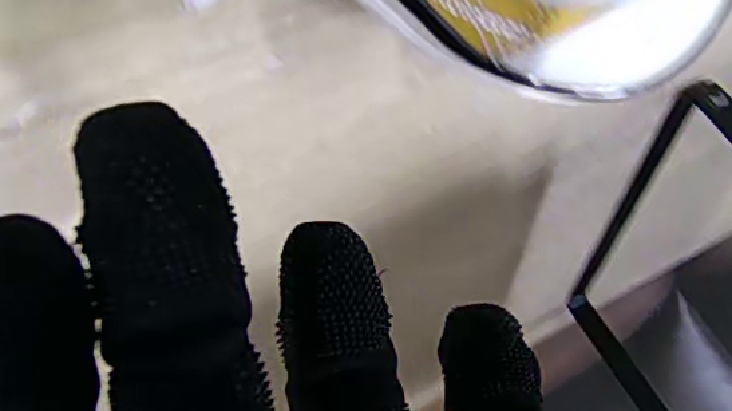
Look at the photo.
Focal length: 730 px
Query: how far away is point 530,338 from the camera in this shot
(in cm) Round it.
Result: around 47 cm
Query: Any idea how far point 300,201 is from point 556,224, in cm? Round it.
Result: around 16 cm
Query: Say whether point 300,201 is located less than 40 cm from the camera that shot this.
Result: yes
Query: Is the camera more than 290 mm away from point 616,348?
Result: yes
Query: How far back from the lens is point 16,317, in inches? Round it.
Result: around 4 in
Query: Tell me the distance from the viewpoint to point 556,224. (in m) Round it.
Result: around 0.34 m
